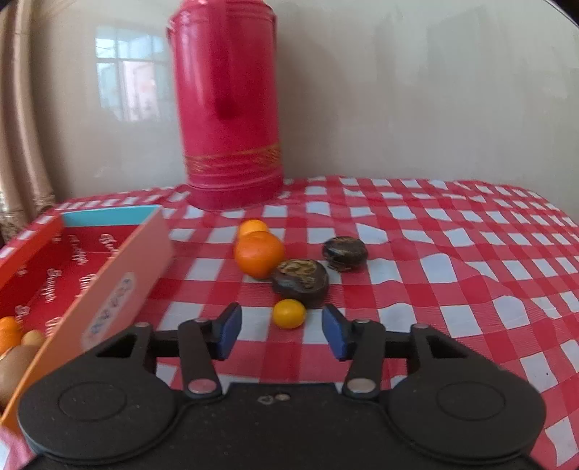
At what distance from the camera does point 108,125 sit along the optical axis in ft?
1.44

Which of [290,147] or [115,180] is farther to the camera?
[115,180]

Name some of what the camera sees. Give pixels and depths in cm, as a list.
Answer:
- mandarin (259, 259): 21.3 cm
- small yellow-orange fruit (289, 313): 17.6 cm
- orange box (137, 260): 19.6 cm
- dark brown round fruit (300, 280): 19.1 cm
- tall red thermos (227, 108): 28.6 cm
- smaller orange fruit (253, 227): 25.2 cm

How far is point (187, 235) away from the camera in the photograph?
305mm

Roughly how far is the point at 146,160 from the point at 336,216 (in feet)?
1.32

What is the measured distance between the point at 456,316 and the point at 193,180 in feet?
1.16

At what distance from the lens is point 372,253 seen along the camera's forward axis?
253 mm

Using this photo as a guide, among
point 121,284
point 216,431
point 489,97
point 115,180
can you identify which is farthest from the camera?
point 115,180

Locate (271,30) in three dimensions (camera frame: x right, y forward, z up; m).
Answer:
(-0.016, 0.274, 0.288)

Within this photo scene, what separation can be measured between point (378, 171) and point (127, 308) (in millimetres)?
447

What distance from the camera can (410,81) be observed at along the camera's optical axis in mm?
365

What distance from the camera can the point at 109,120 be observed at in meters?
0.43

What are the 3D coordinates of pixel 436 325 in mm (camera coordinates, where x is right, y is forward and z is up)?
(113, 169, -59)

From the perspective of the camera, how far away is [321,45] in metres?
0.35

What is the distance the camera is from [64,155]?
473mm

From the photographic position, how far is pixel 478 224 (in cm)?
28.9

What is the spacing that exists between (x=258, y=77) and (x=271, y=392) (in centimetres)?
33.8

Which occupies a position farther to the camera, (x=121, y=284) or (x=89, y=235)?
(x=89, y=235)
